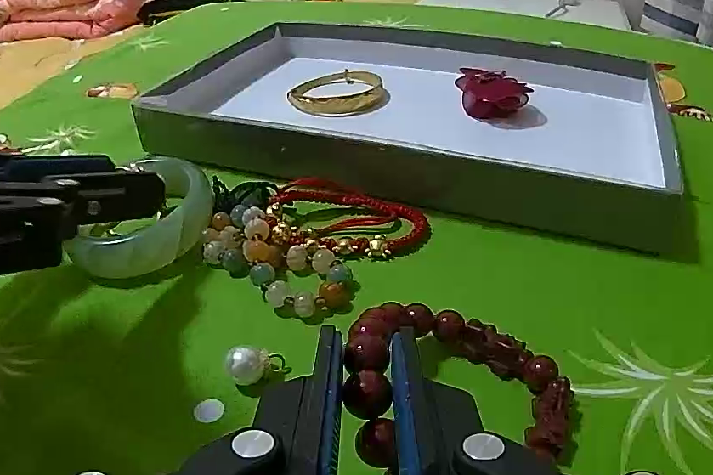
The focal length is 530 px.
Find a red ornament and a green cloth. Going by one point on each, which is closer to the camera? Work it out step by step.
Red ornament: at (489, 93), depth ≈ 29.3 cm
Green cloth: at (36, 377), depth ≈ 16.6 cm
Comparison: 16.6 < 29.3
Closer to the camera: green cloth
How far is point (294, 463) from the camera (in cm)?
7.2
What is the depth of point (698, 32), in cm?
79.3
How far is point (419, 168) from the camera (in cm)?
22.4
